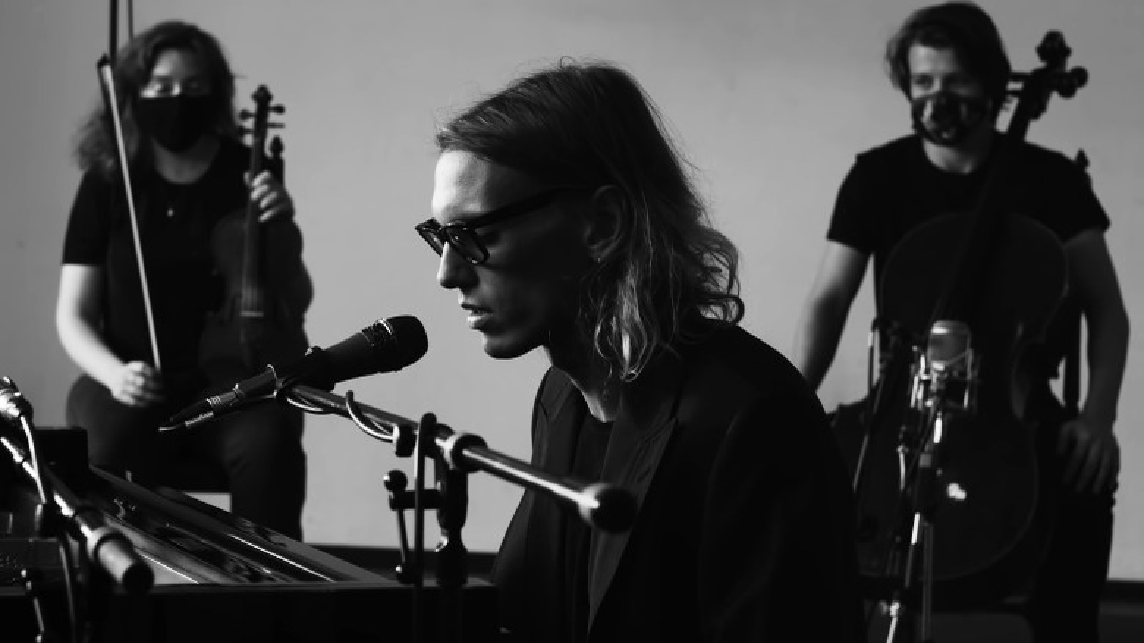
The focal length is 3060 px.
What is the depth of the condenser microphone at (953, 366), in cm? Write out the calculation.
Edge pixels: (951, 320), (950, 408)
Real size across the line of sight ≈ 13.2 cm
Size in pixels = √((951 − 950)² + (408 − 320)²) = 88 px
Depth = focal length × real size / size in pixels = 3060 × 13.2 / 88 = 459.0 cm
